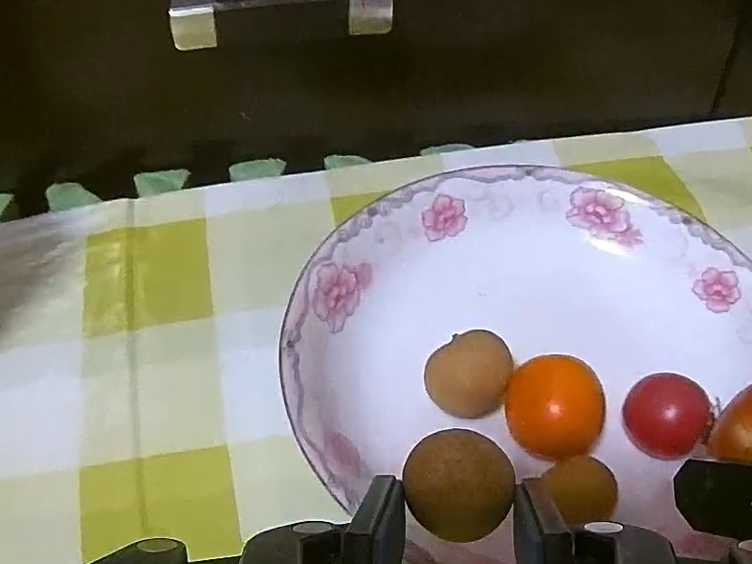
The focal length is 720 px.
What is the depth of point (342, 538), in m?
0.113
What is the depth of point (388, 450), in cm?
22.9
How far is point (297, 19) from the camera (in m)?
0.262
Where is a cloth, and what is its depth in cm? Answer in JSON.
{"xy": [134, 374], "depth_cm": 24.8}
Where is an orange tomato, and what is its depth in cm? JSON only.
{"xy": [555, 419], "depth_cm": 21.9}
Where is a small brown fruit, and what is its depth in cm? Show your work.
Pixel: (459, 485)
Edge pixels: (434, 433), (485, 535)
Apparent size = sqrt((485 - 434)^2 + (535 - 433)^2) = 114 px
Real size ≈ 2.5 cm
Depth = focal length * real size / apparent size = 720 * 2.5 / 114 = 15.8 cm
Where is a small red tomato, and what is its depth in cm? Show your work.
Pixel: (667, 415)
Edge pixels: (635, 446), (696, 384)
Apparent size = sqrt((696 - 635)^2 + (446 - 384)^2) = 87 px
Real size ≈ 2.9 cm
Depth = focal length * real size / apparent size = 720 * 2.9 / 87 = 24.0 cm
